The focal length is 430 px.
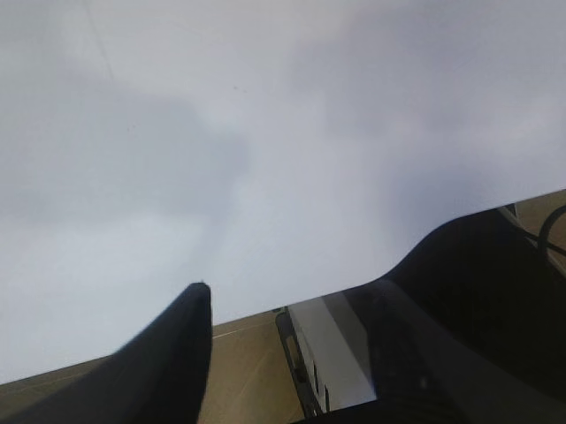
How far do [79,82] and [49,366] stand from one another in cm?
15.5

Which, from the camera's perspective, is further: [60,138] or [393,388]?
[60,138]

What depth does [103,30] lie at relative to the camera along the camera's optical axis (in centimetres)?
21.5

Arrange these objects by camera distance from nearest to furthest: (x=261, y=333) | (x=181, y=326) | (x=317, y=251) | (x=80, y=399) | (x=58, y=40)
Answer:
(x=80, y=399) → (x=181, y=326) → (x=58, y=40) → (x=317, y=251) → (x=261, y=333)

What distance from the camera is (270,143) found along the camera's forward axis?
9.22 inches

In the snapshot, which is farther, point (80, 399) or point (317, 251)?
point (317, 251)

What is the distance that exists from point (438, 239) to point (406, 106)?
85 millimetres

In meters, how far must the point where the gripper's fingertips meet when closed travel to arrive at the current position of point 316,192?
0.127

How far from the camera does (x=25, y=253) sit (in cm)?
23.0

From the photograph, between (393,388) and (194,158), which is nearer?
(393,388)

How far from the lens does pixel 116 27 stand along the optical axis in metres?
0.215

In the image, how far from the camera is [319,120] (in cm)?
23.5

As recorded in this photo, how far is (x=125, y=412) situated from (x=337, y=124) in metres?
0.194

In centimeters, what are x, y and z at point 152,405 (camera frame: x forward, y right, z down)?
(7.0, -2.1, 3.3)

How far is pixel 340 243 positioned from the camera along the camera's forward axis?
0.817 feet

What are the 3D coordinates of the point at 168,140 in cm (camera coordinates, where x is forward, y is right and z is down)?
(22.8, -6.0, -3.0)

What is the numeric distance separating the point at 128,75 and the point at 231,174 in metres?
0.071

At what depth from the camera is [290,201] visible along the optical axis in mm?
241

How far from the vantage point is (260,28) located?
223 millimetres

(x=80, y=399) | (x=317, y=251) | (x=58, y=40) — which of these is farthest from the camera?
(x=317, y=251)

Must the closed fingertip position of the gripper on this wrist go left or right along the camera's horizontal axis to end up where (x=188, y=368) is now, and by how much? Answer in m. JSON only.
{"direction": "left", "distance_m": 0.023}

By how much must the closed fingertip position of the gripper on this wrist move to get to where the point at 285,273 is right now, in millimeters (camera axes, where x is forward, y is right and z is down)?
(128, -1, 12)

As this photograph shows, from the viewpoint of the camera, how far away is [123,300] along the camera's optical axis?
0.791 ft

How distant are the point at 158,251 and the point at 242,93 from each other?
0.317 ft

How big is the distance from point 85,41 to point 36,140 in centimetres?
5.5

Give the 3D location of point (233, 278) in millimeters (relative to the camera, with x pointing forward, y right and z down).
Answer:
(246, -28, 46)

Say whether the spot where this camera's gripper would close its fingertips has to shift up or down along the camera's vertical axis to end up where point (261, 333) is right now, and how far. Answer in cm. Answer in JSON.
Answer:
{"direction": "down", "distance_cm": 25.6}
